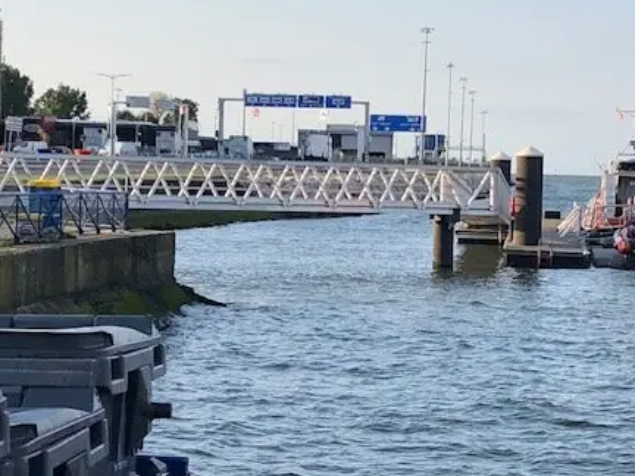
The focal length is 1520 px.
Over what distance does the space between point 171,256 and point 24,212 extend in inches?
295

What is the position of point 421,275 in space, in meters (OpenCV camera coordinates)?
(3.66, 1.32, 53.80)

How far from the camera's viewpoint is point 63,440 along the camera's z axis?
6.55 meters

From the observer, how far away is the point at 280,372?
25785mm

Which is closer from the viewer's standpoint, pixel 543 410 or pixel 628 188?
pixel 543 410

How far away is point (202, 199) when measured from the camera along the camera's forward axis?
5024cm

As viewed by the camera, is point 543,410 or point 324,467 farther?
point 543,410

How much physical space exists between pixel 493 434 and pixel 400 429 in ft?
3.97

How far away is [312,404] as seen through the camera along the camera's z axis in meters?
22.1

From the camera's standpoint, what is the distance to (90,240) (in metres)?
32.7

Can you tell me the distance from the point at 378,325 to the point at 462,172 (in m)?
21.1

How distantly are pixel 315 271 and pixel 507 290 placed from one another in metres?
9.95

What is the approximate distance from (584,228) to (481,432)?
5071cm

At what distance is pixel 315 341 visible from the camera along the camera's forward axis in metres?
31.5

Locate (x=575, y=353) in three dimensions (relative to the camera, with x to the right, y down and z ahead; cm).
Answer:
(516, 231, 3049)

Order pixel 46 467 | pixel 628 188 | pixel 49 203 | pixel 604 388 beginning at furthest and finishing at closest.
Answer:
pixel 628 188
pixel 49 203
pixel 604 388
pixel 46 467

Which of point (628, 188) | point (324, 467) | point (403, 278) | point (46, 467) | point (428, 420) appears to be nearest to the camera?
point (46, 467)

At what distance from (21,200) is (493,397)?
1206 centimetres

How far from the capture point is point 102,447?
23.8ft

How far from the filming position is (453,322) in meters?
36.4

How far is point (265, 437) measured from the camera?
19.3 metres

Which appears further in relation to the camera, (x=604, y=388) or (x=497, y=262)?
(x=497, y=262)

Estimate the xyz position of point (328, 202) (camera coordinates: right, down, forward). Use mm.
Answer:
(378, -1232, 52078)
